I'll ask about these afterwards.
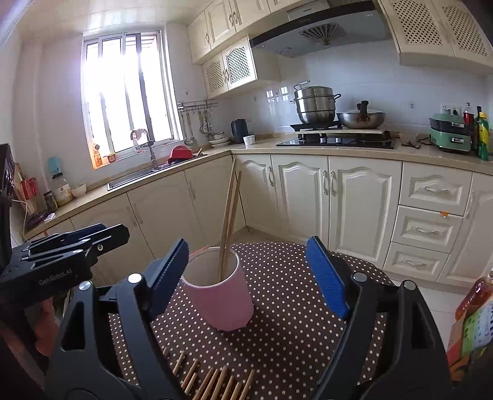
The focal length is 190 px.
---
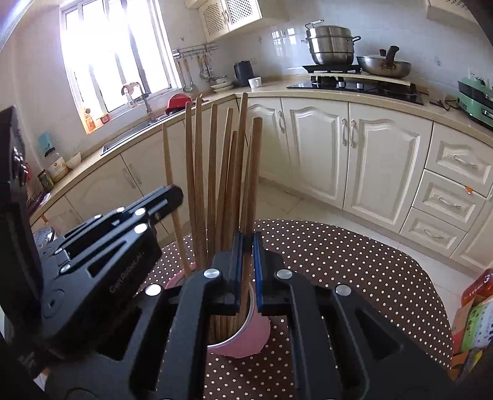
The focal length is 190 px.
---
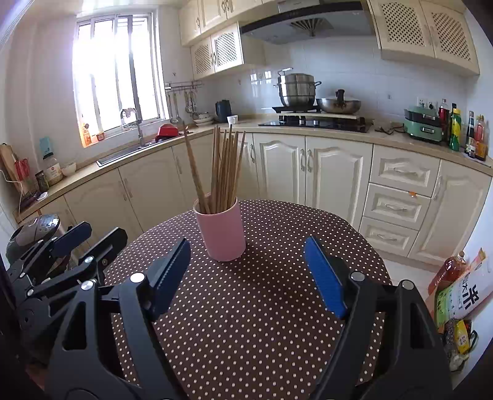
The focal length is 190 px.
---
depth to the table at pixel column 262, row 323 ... 22.2 cm
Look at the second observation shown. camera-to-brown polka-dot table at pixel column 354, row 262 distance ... 22.5 cm
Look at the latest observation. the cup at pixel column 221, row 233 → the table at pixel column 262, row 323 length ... 16.5 cm
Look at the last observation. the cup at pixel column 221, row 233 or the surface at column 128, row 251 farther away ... The surface at column 128, row 251
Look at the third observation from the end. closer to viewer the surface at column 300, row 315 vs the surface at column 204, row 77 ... The surface at column 300, row 315
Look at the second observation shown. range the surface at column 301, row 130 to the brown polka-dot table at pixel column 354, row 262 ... 93.4 cm
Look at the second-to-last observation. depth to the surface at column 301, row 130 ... 102.9 cm
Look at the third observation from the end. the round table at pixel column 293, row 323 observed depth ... 22.2 cm
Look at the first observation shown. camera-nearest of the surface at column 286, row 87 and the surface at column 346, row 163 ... The surface at column 346, row 163
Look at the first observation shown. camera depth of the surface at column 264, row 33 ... 94.2 cm
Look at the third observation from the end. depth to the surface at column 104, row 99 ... 124.0 cm
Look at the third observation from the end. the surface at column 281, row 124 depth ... 176.9 cm
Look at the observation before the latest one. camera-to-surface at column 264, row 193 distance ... 151.2 cm
